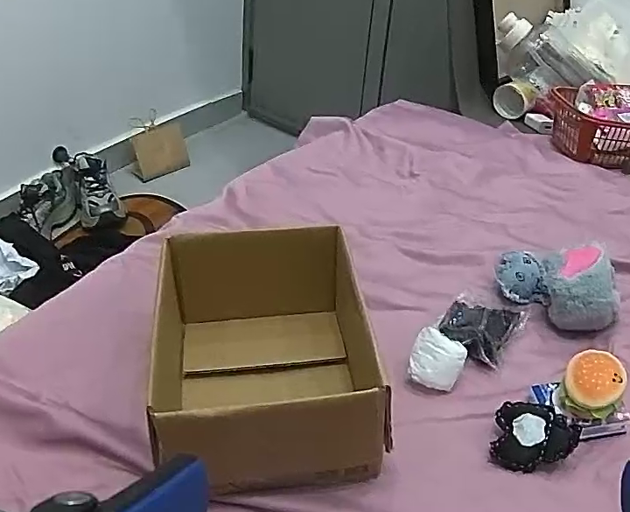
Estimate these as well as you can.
Quick one: depth of the surface at (479, 389)?
[a] 0.51m
[b] 0.81m
=> [a] 0.51m
Find the depth of the surface at (337, 197).
[a] 0.74m
[b] 0.24m
[c] 0.42m
[d] 1.28m
=> [a] 0.74m
The surface at (52, 216) — depth?
[a] 0.99m
[b] 1.42m
=> [b] 1.42m
I want to know how far the surface at (345, 215) is from the surface at (70, 124).
[a] 1.08m
[b] 1.56m
=> [a] 1.08m
Measure how far the surface at (113, 143) and the surface at (479, 389) are from each other.
[a] 0.82m
[b] 1.37m
=> [b] 1.37m
How far away from the viewer does the surface at (70, 124) sit?
[a] 0.72m
[b] 1.52m
[c] 0.16m
[d] 0.34m
=> [b] 1.52m
In the actual world, the surface at (52, 216) is how far from the surface at (86, 8)?
[a] 0.49m
[b] 0.80m
[c] 0.30m
[d] 0.19m
=> [a] 0.49m
